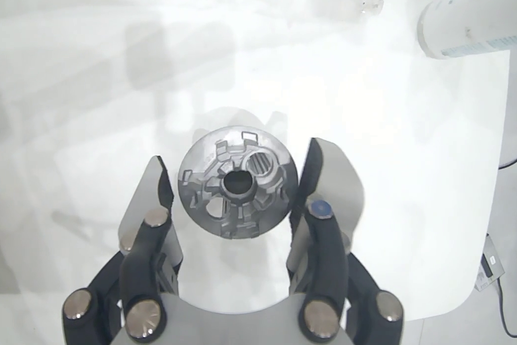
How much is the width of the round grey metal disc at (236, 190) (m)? 0.054 m
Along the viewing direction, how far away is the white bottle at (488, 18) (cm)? 10.0 cm
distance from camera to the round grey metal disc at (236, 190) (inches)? 4.3 in
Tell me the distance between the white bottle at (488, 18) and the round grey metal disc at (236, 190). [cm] 14.6 cm
